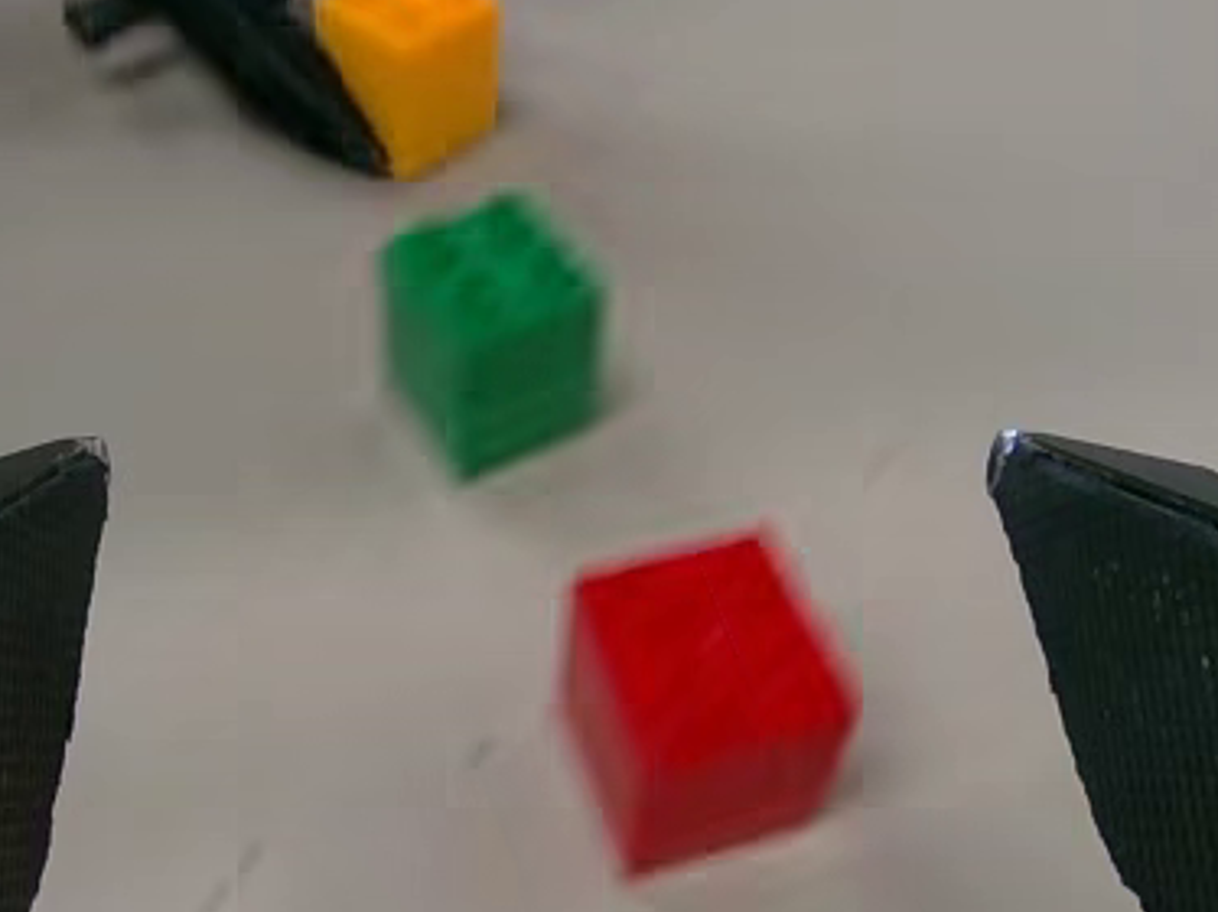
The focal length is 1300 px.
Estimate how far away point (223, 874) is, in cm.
18.4
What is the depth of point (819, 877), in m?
0.181
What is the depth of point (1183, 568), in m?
0.077
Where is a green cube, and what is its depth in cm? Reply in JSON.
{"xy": [493, 324], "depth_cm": 21.6}
